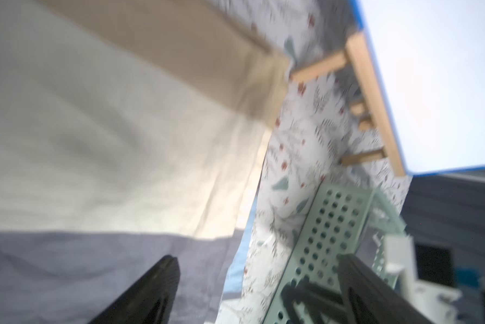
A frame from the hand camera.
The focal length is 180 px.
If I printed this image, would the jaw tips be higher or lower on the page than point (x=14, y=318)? higher
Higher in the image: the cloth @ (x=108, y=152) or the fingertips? the cloth @ (x=108, y=152)
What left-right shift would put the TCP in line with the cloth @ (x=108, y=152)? 11.0 centimeters left
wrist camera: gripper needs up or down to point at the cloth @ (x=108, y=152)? up
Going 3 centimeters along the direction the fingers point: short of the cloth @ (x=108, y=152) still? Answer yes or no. yes
